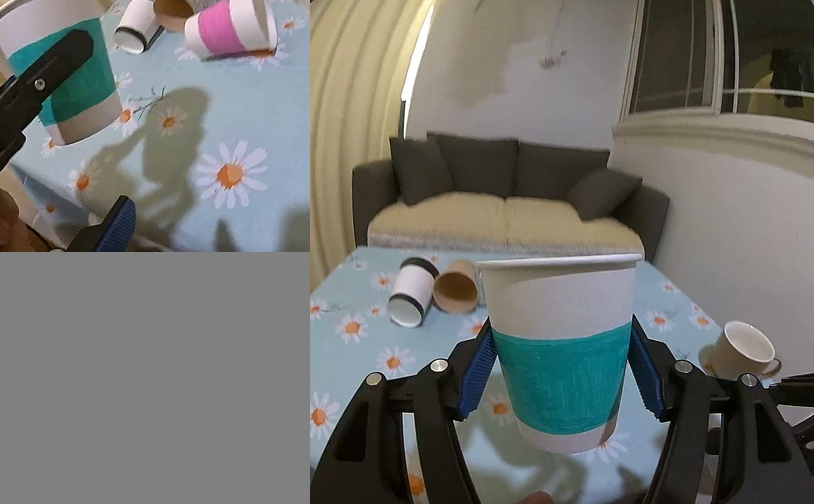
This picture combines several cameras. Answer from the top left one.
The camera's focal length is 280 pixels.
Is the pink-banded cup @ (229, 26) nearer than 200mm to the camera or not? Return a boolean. False
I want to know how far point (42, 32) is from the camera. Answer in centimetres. Maybe 13.7cm.
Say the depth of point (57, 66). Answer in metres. Point (57, 66) sits about 0.134m away.
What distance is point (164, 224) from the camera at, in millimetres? About 242mm.
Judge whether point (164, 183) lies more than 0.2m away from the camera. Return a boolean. True
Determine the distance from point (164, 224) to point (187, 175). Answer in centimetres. Roughly 5.0cm in a straight line.
